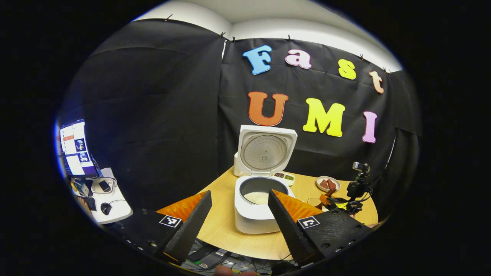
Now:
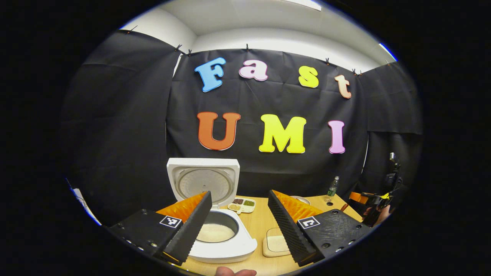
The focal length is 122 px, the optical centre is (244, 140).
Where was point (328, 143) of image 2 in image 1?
[362, 131]
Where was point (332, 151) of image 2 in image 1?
[364, 140]
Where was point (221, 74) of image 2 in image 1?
[268, 60]
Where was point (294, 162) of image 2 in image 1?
[332, 145]
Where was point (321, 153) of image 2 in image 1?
[355, 139]
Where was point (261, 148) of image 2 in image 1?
[304, 128]
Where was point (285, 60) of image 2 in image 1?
[325, 52]
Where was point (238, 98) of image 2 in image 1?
[287, 82]
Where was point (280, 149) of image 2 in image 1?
[321, 131]
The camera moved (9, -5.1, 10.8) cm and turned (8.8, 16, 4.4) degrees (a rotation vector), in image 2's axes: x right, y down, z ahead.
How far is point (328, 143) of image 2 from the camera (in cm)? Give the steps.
Match in image 1: (362, 131)
Lens distortion: too large to triangulate
Depth ≈ 74.8 cm
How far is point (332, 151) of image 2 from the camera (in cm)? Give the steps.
Match in image 1: (364, 140)
Lens distortion: too large to triangulate
Depth ≈ 73.6 cm
